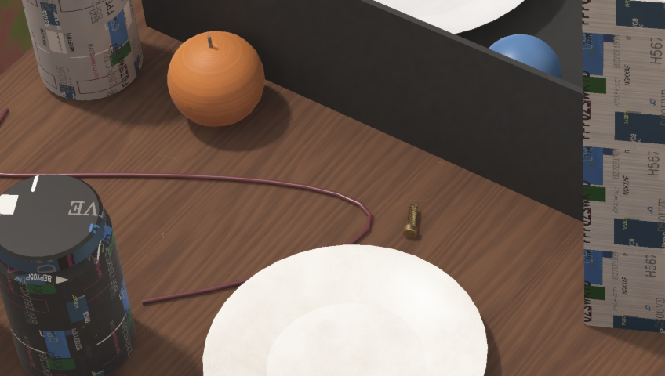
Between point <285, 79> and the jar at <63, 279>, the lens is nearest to the jar at <63, 279>.
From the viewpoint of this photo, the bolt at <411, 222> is 1.58 meters away.
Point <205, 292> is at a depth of 1.56 meters.
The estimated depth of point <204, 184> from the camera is 1.63 meters.
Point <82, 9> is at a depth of 1.62 meters.
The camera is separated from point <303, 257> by 1.55 meters.
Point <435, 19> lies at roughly 1.70 meters from the camera.
